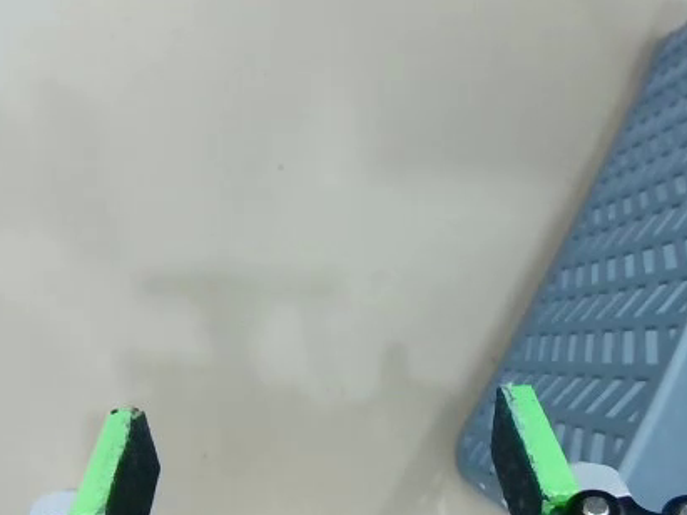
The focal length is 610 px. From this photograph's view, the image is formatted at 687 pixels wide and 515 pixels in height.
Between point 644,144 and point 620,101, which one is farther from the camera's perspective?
point 620,101

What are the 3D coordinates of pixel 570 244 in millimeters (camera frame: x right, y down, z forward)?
(106, -6, 270)

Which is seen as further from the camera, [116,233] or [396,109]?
[396,109]

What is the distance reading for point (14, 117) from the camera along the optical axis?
0.780 feet

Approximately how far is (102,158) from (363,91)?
11.9 cm

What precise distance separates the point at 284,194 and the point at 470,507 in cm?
16.2

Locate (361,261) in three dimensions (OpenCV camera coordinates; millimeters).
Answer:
(8, 2, 259)

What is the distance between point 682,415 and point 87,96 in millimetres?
332

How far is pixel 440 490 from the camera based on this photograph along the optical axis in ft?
0.834

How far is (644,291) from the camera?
7.14 inches

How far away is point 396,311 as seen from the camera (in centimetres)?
26.0

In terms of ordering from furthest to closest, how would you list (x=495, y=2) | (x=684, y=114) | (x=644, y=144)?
(x=495, y=2) → (x=644, y=144) → (x=684, y=114)

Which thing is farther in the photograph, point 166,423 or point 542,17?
point 542,17

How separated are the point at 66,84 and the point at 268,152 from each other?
97 millimetres

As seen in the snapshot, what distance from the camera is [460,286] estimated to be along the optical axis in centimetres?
26.6

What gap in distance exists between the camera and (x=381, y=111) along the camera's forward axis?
26.9 cm

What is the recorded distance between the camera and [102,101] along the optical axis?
24.6 cm

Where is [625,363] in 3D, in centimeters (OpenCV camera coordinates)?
(8.5, 3.2, 16.7)

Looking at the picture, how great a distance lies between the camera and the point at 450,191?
270 millimetres

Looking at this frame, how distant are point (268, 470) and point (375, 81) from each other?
0.178 meters

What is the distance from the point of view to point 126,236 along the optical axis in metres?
0.242

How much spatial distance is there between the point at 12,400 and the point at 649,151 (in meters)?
0.296

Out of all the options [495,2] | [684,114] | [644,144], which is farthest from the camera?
[495,2]
